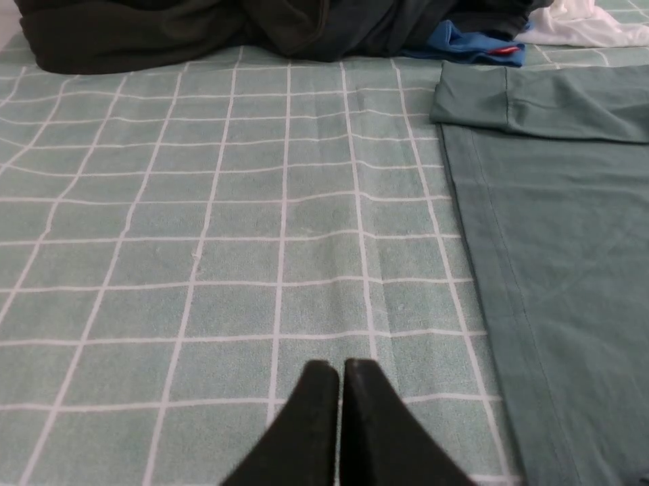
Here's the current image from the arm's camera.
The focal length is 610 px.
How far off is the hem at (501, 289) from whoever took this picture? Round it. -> 32 centimeters.
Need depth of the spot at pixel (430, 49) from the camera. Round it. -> 57 centimeters.
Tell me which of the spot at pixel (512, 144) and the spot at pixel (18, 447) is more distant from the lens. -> The spot at pixel (512, 144).
